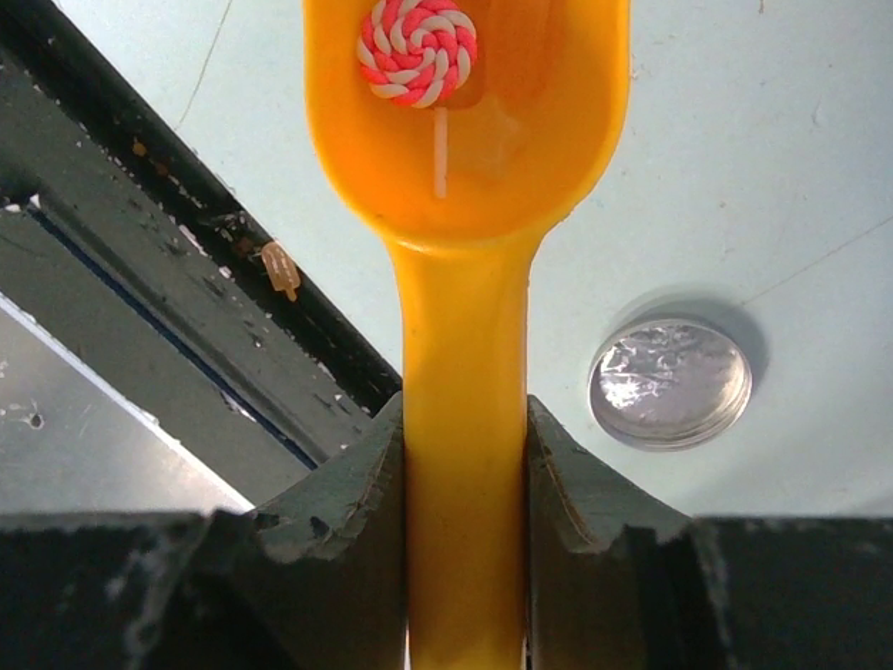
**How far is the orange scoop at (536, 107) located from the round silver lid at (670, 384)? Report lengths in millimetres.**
about 263 millimetres

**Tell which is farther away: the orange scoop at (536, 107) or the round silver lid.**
the round silver lid

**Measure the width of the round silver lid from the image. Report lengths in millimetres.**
about 87 millimetres

